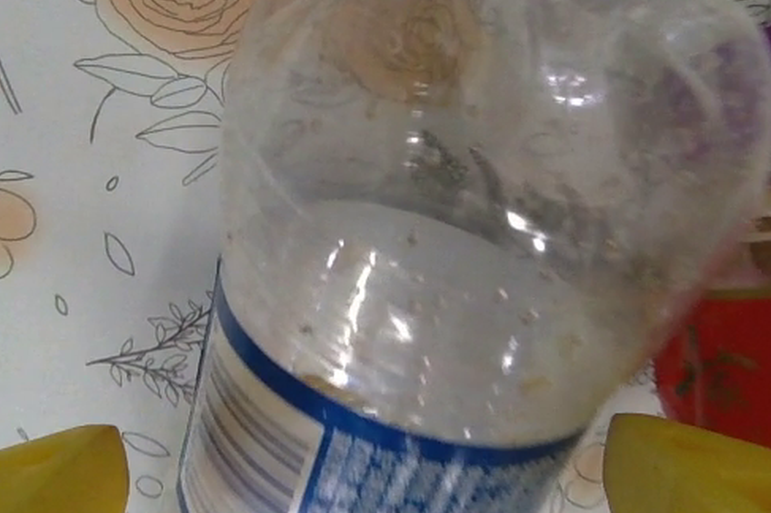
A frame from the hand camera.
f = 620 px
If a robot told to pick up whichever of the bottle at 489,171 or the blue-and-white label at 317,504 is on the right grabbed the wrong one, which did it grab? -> the blue-and-white label
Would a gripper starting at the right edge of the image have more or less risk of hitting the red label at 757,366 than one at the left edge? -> more
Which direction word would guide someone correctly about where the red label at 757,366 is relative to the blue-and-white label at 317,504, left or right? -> right
